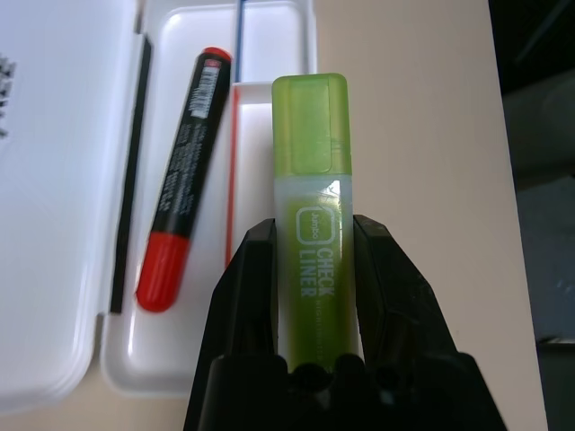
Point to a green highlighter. [311, 153]
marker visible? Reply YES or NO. YES
